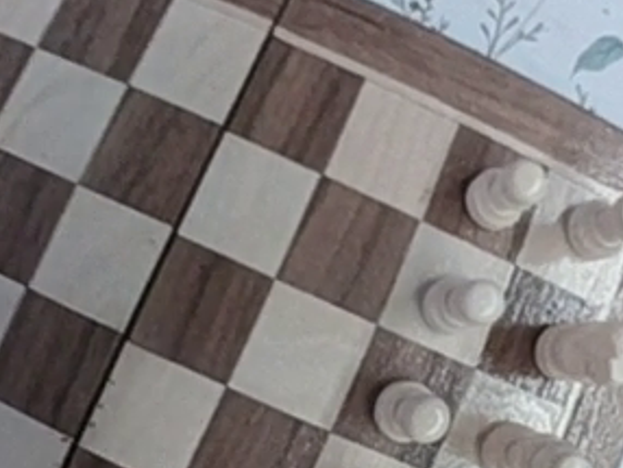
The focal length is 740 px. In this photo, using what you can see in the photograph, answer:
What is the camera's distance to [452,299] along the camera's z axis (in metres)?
0.181

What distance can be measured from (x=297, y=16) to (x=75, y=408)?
123mm

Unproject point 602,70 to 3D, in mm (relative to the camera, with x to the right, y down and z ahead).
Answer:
(102, -56, 243)

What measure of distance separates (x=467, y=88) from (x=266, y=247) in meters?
0.073

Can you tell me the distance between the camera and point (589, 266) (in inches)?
8.06

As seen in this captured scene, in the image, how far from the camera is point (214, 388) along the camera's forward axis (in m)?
0.186

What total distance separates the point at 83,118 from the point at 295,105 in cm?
5.8

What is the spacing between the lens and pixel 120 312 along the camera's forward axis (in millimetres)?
186

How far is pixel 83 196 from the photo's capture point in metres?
0.189

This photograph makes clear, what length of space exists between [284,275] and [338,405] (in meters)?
0.037

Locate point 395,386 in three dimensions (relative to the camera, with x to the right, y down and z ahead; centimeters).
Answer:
(2.2, 3.9, 18.6)

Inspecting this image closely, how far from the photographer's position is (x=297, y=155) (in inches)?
7.79

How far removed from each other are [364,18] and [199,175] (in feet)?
0.216

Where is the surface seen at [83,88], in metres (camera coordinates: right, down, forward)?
(-0.062, -0.040, 0.194)

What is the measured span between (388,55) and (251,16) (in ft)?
0.132

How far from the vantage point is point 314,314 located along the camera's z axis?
0.192m

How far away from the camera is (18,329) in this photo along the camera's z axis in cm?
18.2

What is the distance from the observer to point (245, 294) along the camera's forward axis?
19.1cm
